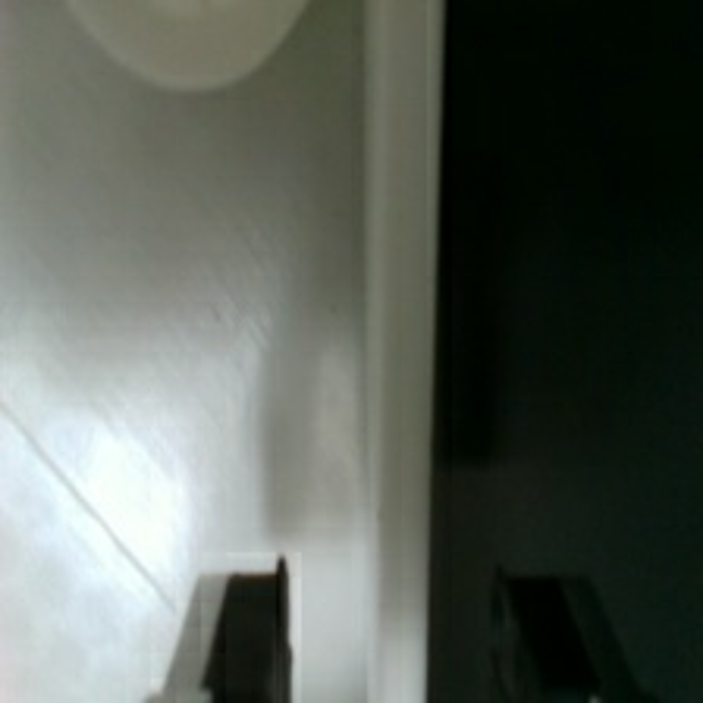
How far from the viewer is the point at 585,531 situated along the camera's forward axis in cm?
11.5

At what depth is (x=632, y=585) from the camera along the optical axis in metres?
0.118
